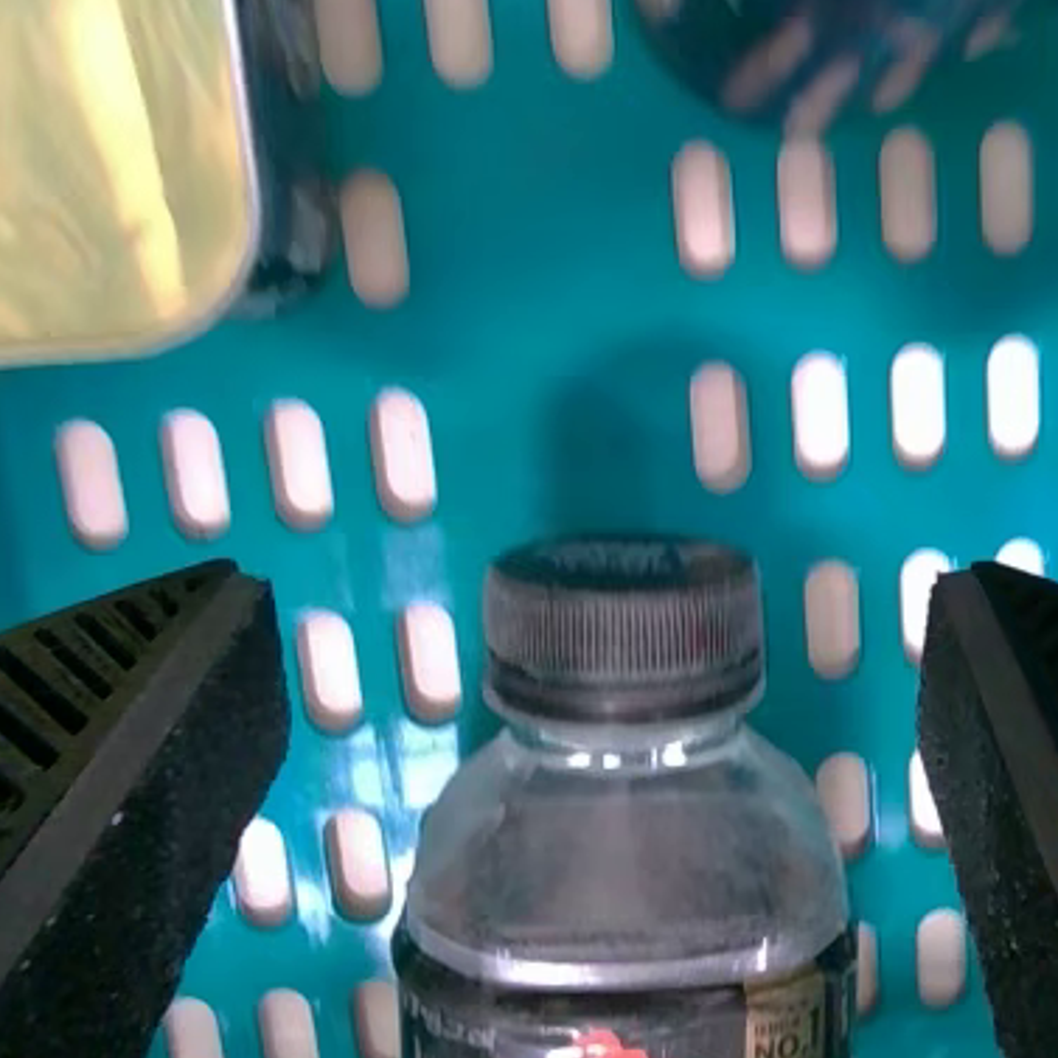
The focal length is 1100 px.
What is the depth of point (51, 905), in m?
0.072
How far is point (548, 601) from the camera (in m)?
0.144
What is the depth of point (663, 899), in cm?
14.2
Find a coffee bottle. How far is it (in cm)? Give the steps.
Position in the image: (624, 893)
Endpoints: (416, 860), (840, 860)
Size in pixels = 840 - 416 = 424 px
Real size ≈ 6.0 cm
Depth = focal length · real size / size in pixels = 1100 · 6.0 / 424 = 15.6 cm
